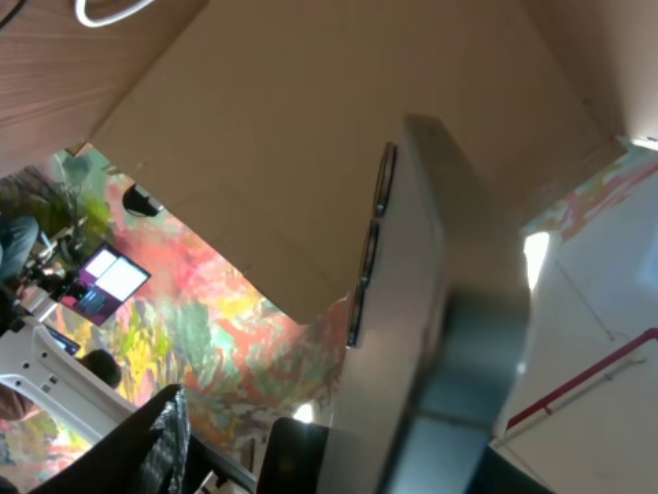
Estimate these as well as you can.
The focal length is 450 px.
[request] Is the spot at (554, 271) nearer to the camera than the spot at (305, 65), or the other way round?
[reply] The spot at (305, 65).
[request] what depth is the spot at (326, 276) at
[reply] 3.4 ft.
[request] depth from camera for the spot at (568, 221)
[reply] 10.0 ft.
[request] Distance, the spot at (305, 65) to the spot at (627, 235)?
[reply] 9.7 ft.
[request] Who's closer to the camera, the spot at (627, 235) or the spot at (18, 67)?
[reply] The spot at (18, 67).
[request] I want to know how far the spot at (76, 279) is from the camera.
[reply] 7.5 ft.
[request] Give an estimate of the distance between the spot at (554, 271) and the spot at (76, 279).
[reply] 9.7 ft.
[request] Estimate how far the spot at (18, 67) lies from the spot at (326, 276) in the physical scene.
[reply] 2.4 ft.
